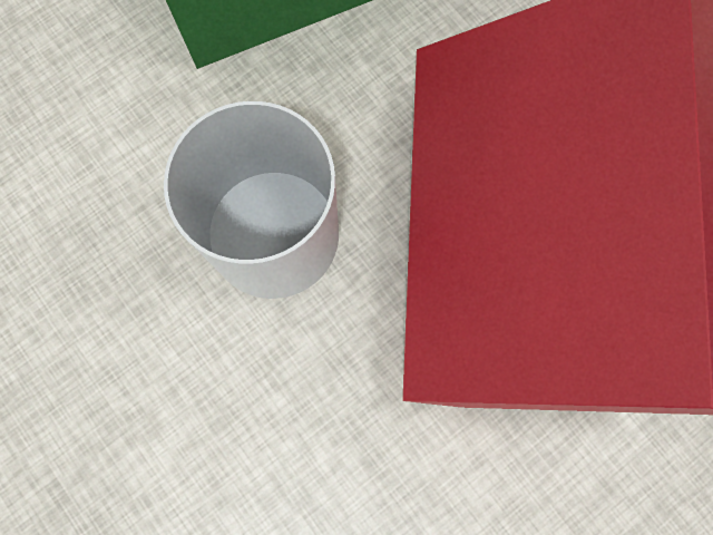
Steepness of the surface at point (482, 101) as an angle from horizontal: 40 deg
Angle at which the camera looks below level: 77 deg
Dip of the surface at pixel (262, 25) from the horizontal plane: 90 deg
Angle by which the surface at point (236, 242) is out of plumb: 90 deg
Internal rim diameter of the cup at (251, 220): 0.055 m
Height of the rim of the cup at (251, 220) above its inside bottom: 0.065 m
